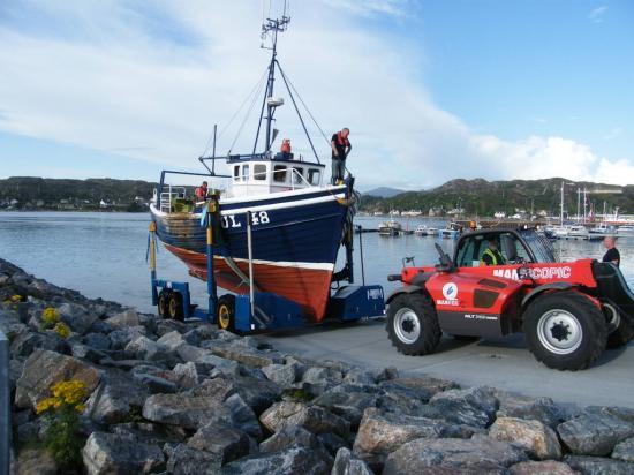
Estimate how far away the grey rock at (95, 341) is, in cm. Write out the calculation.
Endpoints: (83, 337), (111, 344)
Physical span: about 38.3 cm
Span in pixels = sqrt((111 - 83)^2 + (344 - 337)^2) = 29 px
Focal length: about 630 px
Depth = focal length * physical span / span in pixels = 630 * 38.3 / 29 = 832.0 cm
